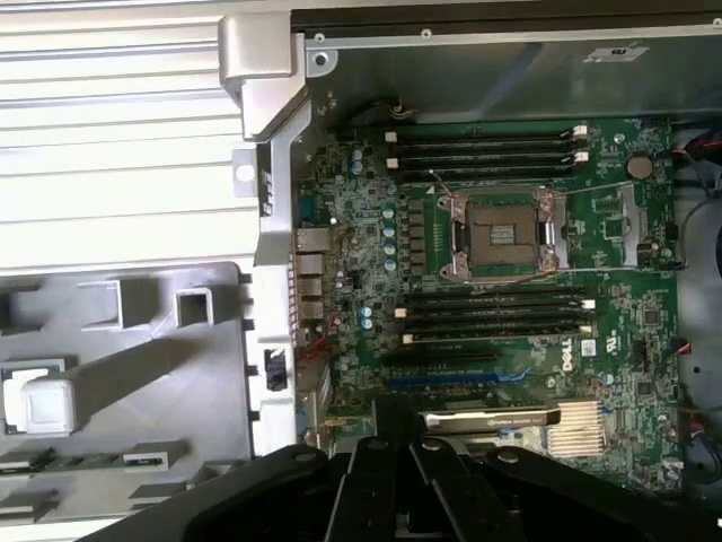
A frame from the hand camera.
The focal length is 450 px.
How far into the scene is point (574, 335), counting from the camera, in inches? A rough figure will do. 14 in.
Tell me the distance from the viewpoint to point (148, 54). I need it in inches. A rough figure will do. 15 in.
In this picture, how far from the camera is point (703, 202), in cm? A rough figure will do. 37 cm.
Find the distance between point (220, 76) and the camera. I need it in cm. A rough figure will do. 21 cm.
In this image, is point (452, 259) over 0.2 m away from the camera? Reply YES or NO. YES.
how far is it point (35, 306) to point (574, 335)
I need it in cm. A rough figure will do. 45 cm.
